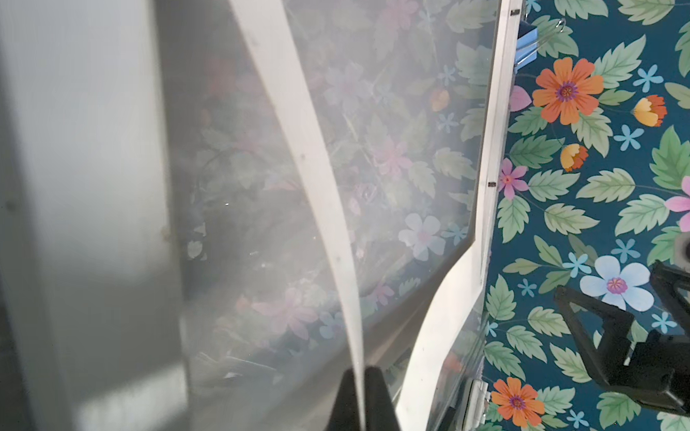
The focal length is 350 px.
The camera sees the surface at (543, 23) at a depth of 464 mm.
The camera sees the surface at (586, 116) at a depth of 464 mm.
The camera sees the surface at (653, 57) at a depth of 408 mm.
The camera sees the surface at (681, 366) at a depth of 250 mm.
